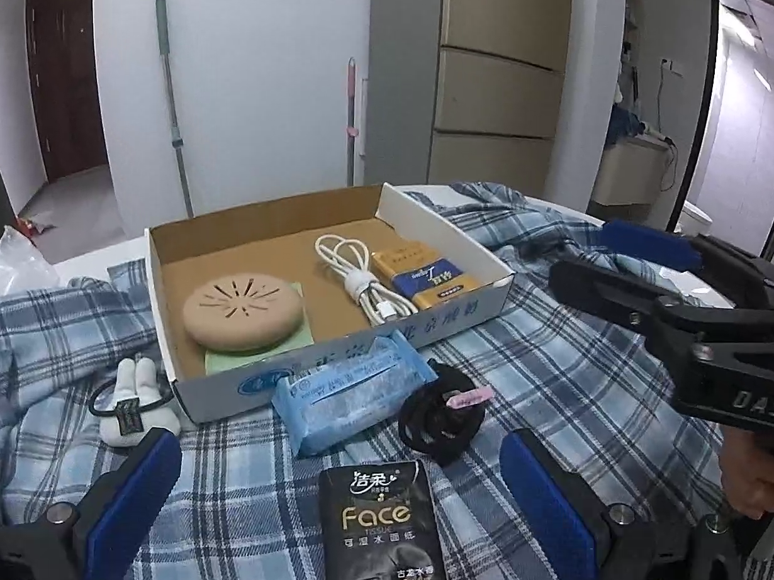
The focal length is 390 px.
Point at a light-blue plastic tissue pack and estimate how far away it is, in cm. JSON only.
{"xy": [351, 395], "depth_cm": 18.9}
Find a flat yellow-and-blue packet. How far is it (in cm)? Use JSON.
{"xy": [426, 275], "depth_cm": 29.3}
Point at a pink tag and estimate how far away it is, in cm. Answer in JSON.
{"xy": [471, 397], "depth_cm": 18.1}
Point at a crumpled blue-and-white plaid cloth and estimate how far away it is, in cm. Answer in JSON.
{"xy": [562, 373], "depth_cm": 24.2}
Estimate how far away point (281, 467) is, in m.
0.19
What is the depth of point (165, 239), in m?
0.31
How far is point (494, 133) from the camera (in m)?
1.01
